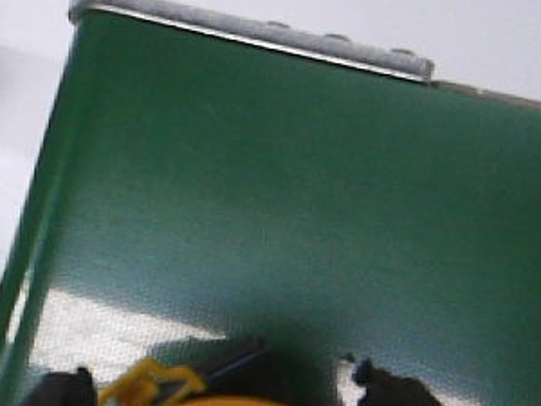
Along the viewing direction, how far away is the surface at x=228, y=385?
(a) 55.3 cm
(b) 109.6 cm
(c) 27.9 cm
(d) 14.1 cm
-> d
How far away does the surface at x=82, y=332 sit from the point where this was shot?
(a) 31.9 cm
(b) 10.2 cm
(c) 18.0 cm
-> c
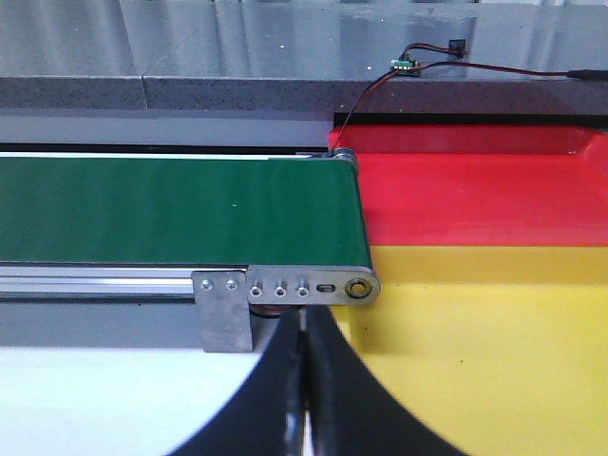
Along the viewing direction, how far away is the surface at x=408, y=360?
(a) 100.7 cm
(b) 31.0 cm
(c) 181.6 cm
(d) 55.9 cm
-> b
How far away does the surface at x=471, y=312 sit from the point where this was shot?
(a) 34.6 cm
(b) 17.3 cm
-> a
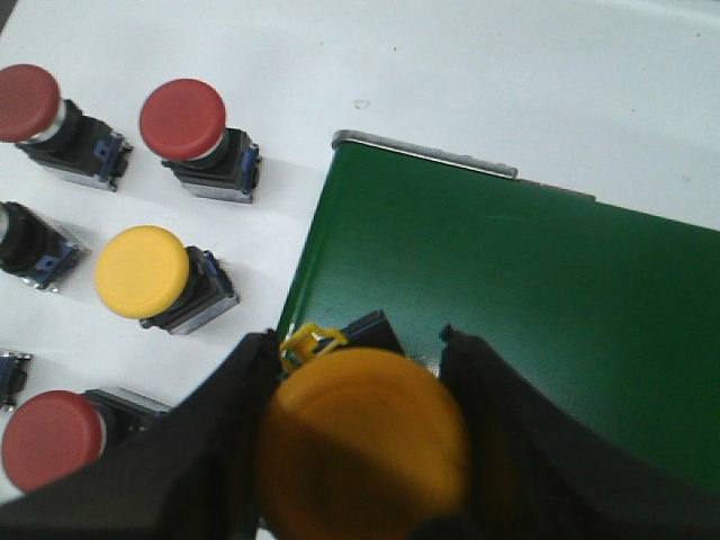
Along the viewing direction, how far away is the surface at x=578, y=482?
(a) 12.9 cm
(b) 46.1 cm
(c) 6.8 cm
(d) 24.4 cm
-> c
How far away does the surface at x=602, y=316 sit from the point where this was shot?
(a) 21.6 cm
(b) 13.8 cm
-> a
